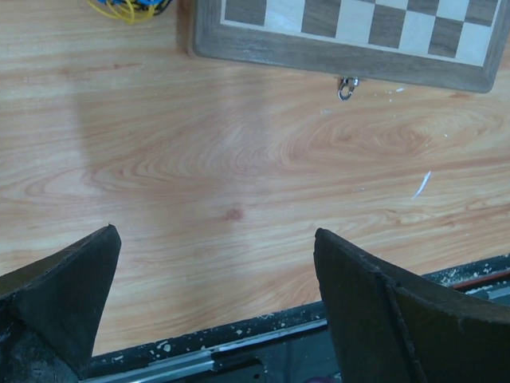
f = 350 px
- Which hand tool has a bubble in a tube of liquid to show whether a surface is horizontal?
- A spirit level
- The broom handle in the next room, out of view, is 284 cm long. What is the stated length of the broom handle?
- 284 cm
- how far sideways is the chessboard near column 359, row 36 from the tool tip
(Unit: m)
- 0.116 m right
- how much further does the gripper need to advance to be level with the chessboard near column 359, row 36
(Unit: m)
- 0.194 m
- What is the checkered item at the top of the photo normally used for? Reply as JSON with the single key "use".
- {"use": "playing board games"}
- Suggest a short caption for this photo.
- Gripper above a wooden table
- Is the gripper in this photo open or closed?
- The gripper is open.
